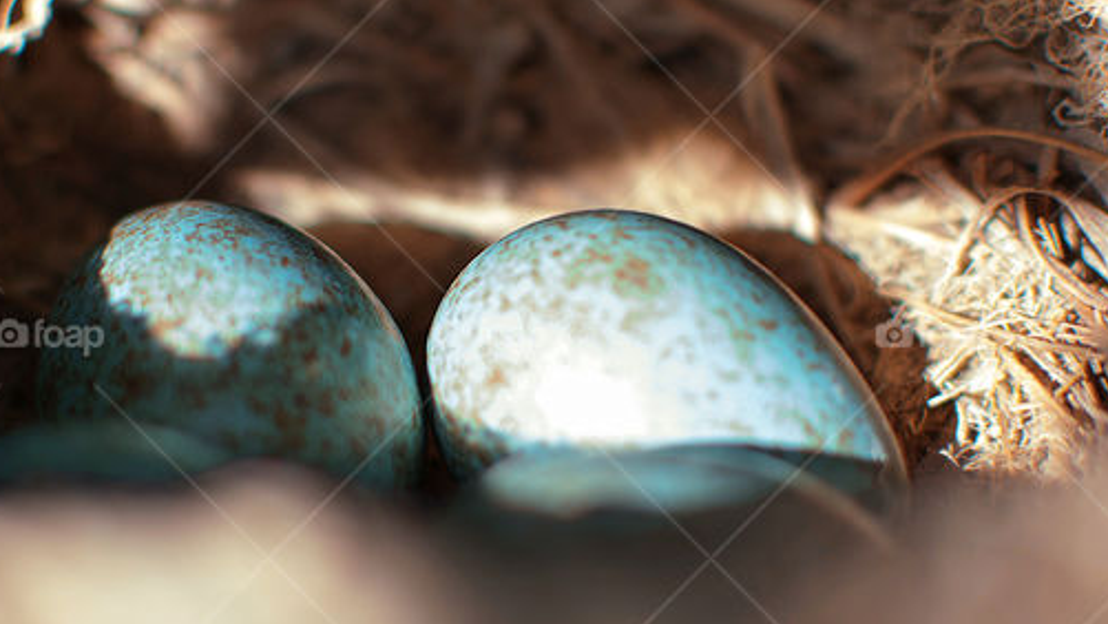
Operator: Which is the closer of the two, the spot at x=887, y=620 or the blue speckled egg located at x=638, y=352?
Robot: spot at x=887, y=620
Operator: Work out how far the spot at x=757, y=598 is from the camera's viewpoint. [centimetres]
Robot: 7.8
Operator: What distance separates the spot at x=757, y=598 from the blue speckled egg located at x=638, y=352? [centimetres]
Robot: 2.6
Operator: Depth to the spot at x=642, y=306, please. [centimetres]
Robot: 10.3
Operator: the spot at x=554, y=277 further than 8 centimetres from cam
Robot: yes
